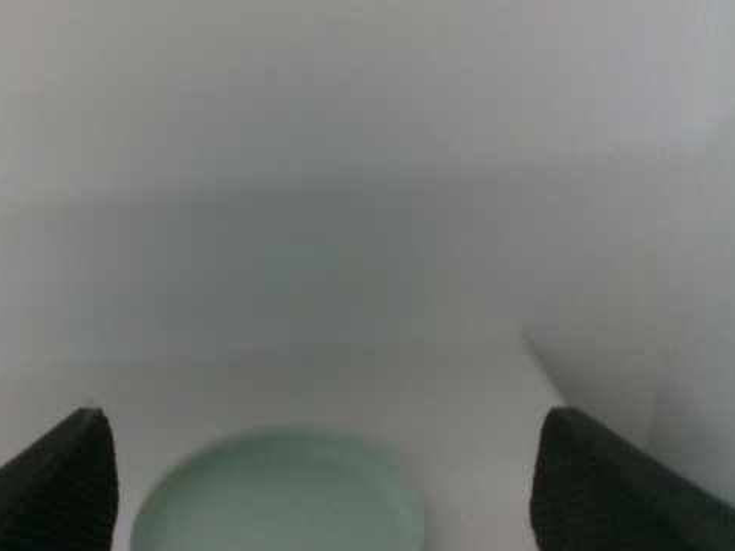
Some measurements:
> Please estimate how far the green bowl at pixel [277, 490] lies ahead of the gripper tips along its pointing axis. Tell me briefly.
Still 0.322 m.
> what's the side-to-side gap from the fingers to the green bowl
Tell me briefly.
Maybe 0.014 m left.
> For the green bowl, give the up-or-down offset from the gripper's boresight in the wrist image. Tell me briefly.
A correction of 0.248 m down.
